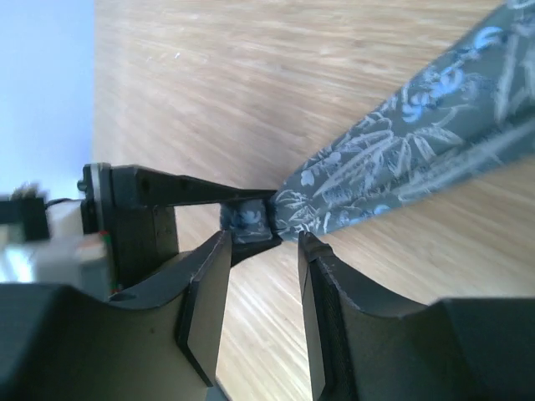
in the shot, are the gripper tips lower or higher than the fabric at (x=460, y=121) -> In the shot, the gripper tips appear lower than the fabric at (x=460, y=121).
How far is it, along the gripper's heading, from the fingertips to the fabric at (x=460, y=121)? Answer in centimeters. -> 3.5 centimeters more.
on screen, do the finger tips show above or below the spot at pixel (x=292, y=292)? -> The finger tips appear above the spot at pixel (x=292, y=292) in the 2D image.
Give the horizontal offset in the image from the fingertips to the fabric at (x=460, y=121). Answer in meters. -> From here, 0.086 meters right.
